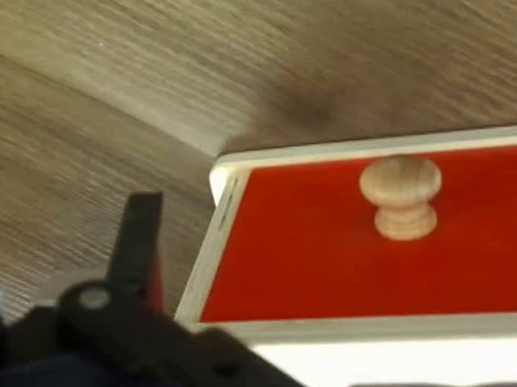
Prompt: Any idea how wide the round wooden knob is?
Response: 1.9 cm or so.

Prompt: What's the camera depth reading for the round wooden knob?
Response: The camera is 22.3 cm from the round wooden knob.

